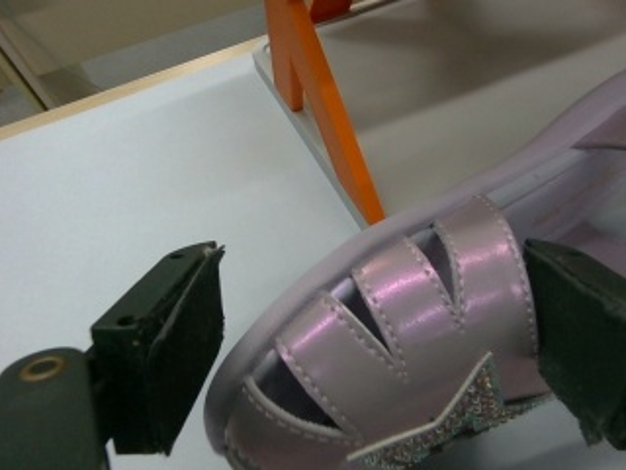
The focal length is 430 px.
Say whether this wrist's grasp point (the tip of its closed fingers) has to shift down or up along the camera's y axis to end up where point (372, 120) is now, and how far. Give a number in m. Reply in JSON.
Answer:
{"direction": "up", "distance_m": 0.071}

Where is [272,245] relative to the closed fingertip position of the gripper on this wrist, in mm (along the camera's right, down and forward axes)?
(-34, -3, 84)

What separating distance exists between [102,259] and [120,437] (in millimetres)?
161

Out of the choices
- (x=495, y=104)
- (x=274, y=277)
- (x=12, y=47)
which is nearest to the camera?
(x=274, y=277)

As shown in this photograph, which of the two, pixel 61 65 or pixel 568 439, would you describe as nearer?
pixel 568 439

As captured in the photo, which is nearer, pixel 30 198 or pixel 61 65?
pixel 30 198

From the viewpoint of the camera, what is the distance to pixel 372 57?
0.286m

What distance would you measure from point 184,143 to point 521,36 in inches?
8.94

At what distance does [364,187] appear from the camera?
0.561ft

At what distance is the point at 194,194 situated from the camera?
0.235 m

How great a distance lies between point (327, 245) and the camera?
190 mm

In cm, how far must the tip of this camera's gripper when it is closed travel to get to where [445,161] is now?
10.7

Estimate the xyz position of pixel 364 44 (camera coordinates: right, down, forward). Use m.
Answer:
(0.037, -0.136, 0.301)

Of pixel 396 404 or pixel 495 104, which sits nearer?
pixel 396 404

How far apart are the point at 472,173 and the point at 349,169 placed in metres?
0.061

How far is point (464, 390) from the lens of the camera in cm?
8.0

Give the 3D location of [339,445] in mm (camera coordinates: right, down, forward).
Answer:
(5, 40, 80)

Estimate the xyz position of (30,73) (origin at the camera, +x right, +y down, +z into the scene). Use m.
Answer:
(-0.992, -0.568, 1.541)

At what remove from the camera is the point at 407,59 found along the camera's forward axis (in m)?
0.275

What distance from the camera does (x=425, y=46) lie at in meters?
0.283

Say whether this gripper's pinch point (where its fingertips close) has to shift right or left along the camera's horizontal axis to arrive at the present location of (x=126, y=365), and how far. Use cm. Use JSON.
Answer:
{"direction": "left", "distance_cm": 4.5}

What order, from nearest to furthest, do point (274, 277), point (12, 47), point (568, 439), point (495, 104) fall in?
point (568, 439), point (274, 277), point (495, 104), point (12, 47)

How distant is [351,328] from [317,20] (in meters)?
0.322

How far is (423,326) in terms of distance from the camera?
0.260 ft

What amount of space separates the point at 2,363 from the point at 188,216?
9.9cm

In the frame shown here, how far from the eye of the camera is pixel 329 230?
0.196m

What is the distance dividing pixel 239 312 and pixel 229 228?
0.050m
